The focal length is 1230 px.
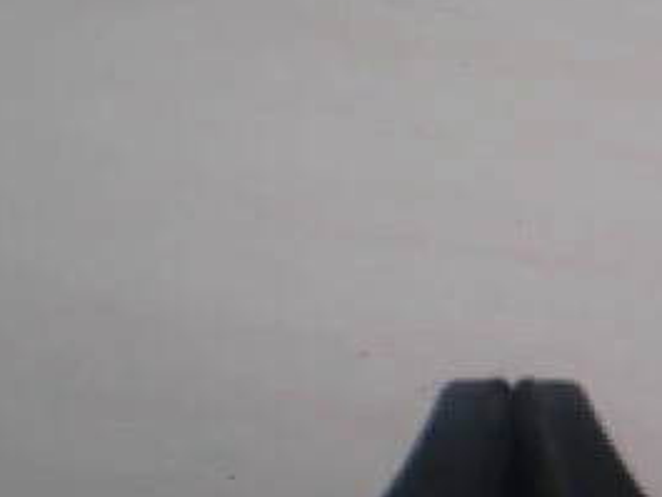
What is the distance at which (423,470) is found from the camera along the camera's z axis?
0.320ft

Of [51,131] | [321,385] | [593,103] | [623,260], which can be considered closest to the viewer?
[321,385]

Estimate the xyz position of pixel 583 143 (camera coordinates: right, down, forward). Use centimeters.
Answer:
(10.5, -4.3, 50.4)

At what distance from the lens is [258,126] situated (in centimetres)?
49.6

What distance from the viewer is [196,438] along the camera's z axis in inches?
14.45

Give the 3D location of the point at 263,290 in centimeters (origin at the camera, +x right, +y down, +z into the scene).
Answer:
(-2.2, 1.4, 41.9)

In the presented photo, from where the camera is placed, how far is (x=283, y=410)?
1.239 feet

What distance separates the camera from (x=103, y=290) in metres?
0.414

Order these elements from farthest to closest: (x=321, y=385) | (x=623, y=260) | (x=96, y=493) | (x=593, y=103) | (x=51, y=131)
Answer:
1. (x=593, y=103)
2. (x=51, y=131)
3. (x=623, y=260)
4. (x=321, y=385)
5. (x=96, y=493)

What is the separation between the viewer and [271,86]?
20.47 inches

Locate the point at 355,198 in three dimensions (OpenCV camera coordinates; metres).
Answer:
(0.009, -0.019, 0.462)

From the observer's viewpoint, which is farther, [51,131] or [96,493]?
[51,131]

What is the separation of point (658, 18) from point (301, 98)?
0.203m

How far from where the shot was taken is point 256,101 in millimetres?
511

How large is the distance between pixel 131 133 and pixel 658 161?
0.694 ft

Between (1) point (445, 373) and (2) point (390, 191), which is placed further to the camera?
(2) point (390, 191)

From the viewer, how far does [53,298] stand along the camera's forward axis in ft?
1.344

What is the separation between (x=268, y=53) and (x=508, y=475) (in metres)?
0.458

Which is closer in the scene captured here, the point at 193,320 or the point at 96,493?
the point at 96,493

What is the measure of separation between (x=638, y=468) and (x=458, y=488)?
289 mm

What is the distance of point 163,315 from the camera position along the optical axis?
0.406 meters

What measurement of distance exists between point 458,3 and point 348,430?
286 millimetres

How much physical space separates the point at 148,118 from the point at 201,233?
0.076 metres
